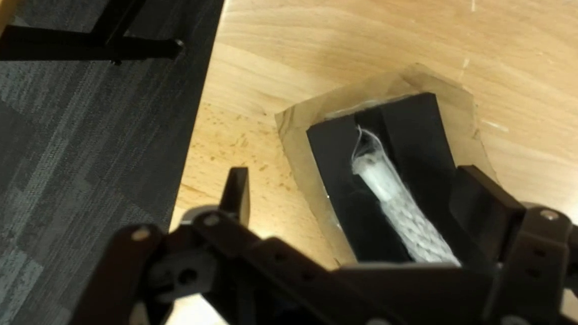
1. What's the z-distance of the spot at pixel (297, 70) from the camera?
roughly 24.3 cm
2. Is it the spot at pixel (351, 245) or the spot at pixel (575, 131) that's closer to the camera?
the spot at pixel (351, 245)
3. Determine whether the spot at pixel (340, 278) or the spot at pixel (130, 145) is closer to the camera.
the spot at pixel (340, 278)
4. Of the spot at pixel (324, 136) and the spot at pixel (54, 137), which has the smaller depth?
the spot at pixel (324, 136)
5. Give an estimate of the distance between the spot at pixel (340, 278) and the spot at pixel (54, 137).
roughly 148.0 cm
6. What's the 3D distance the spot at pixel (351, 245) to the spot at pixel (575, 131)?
roughly 15.9 cm
